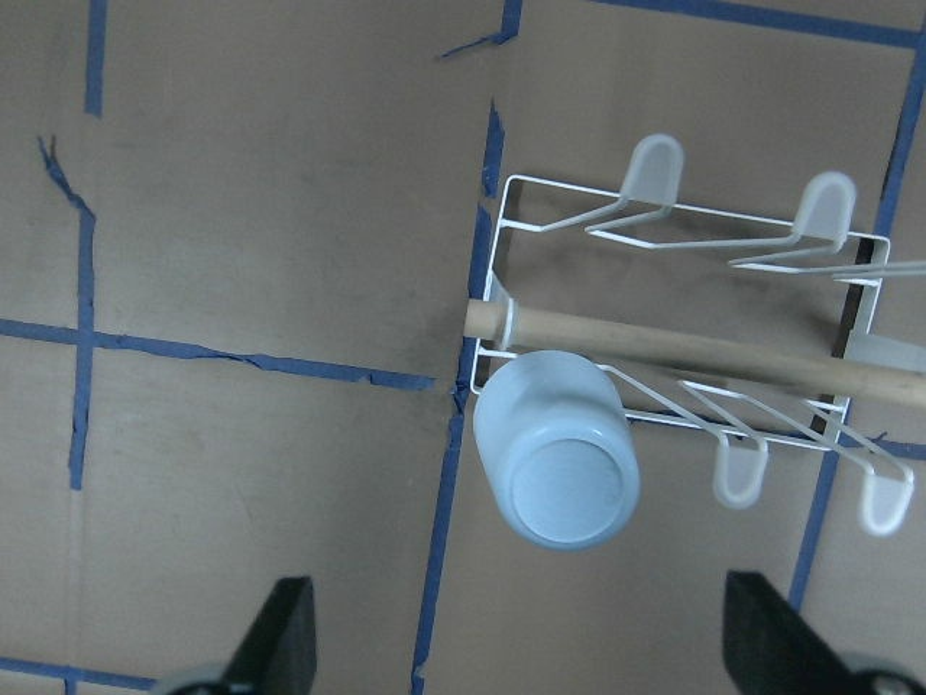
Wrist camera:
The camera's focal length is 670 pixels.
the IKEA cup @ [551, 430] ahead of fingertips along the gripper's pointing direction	10.1 cm.
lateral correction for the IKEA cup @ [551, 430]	Right.
